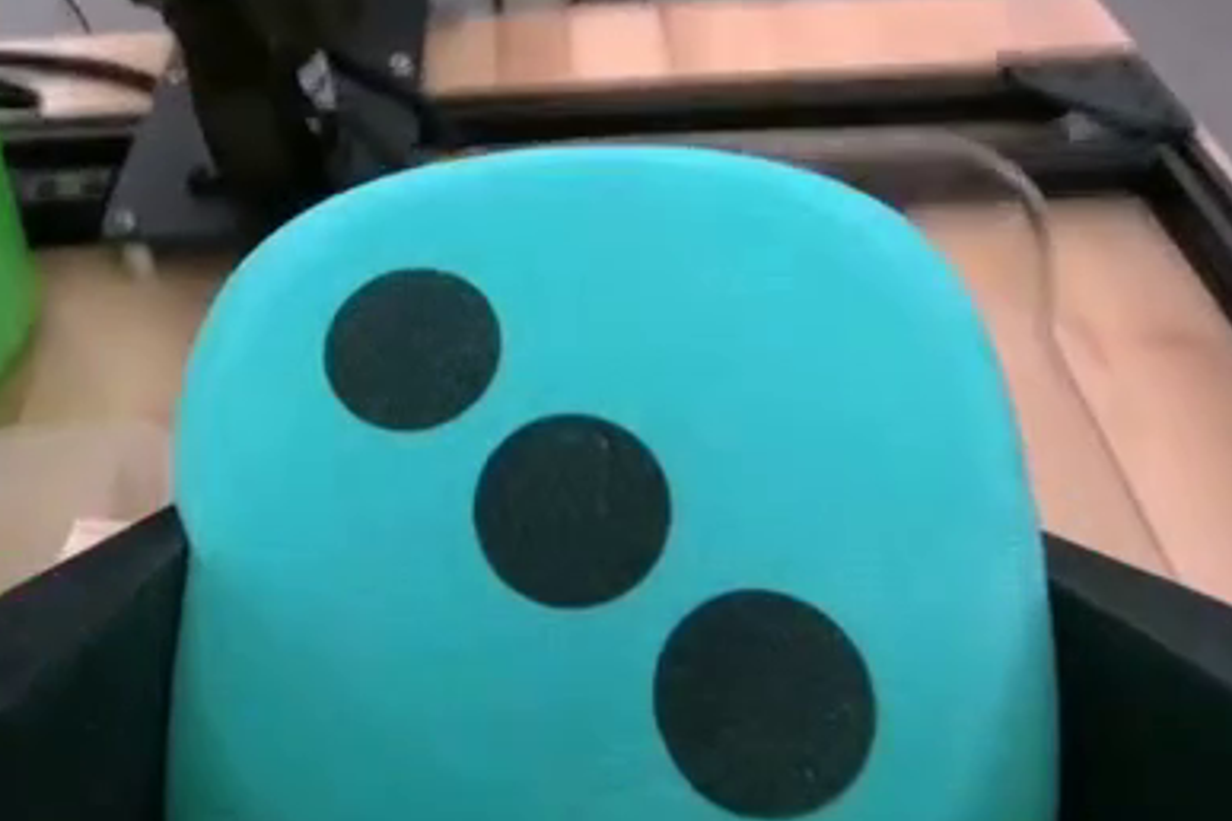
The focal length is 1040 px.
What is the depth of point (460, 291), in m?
0.092
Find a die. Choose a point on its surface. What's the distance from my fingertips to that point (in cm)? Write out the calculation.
Where the fingertips would meet: at (586, 539), depth ≈ 10.9 cm
Die: at (619, 647), depth ≈ 8.1 cm
Ahead = object depth - fingertip depth = 8.1 - 10.9 = -2.8 cm
Right of the fingertips ≈ 0.0 cm
Down from the fingertips ≈ 0.4 cm
Distance = sqrt(ahead^2 + right^2 + down^2) = sqrt((-2.8)^2 + 0.0^2 + 0.4^2) = 2.8 cm
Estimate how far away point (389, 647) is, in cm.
8.2
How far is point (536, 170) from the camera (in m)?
0.096
